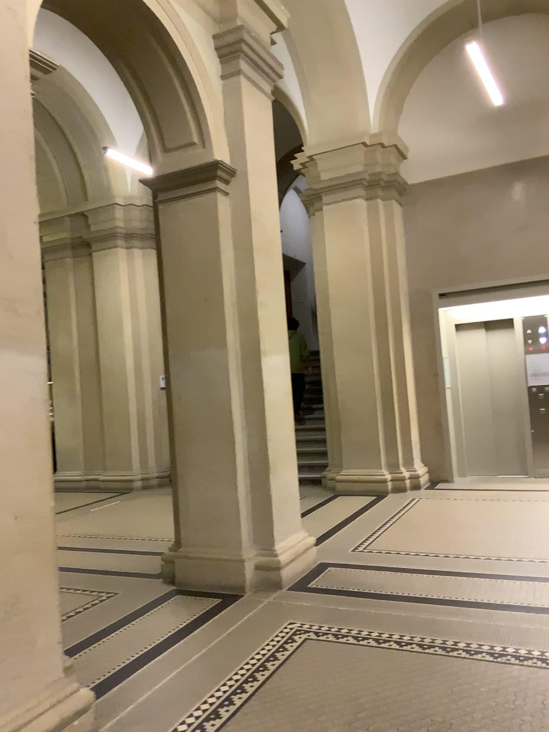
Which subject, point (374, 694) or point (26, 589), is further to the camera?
point (374, 694)

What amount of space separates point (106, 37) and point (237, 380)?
2659 millimetres

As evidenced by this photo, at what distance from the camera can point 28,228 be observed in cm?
270

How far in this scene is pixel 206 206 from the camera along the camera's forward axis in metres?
4.69

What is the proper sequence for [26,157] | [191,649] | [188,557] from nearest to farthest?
[26,157], [191,649], [188,557]

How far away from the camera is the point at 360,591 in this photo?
4.21 m

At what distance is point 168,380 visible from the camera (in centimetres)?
463

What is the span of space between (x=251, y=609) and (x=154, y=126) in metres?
3.63

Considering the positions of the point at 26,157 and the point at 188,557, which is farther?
the point at 188,557

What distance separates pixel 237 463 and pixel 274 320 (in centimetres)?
121

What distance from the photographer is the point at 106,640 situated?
366 cm

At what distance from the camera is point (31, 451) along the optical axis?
2.55 meters

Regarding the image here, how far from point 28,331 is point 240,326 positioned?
2262 mm

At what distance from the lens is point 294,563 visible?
482 cm

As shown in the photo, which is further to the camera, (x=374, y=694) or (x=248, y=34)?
(x=248, y=34)

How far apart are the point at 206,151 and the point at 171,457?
7.74 ft

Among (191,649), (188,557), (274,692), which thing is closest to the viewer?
(274,692)

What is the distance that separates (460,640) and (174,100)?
4.09 meters

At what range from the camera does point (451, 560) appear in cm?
463

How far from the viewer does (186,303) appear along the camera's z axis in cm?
466

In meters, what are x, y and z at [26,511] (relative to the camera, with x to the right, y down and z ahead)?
(-1.03, 0.64, 2.53)

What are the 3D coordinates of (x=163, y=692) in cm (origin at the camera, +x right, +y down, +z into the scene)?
(-55, 167, 303)

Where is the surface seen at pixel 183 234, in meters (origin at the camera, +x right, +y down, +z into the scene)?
(-0.70, -0.95, 4.68)
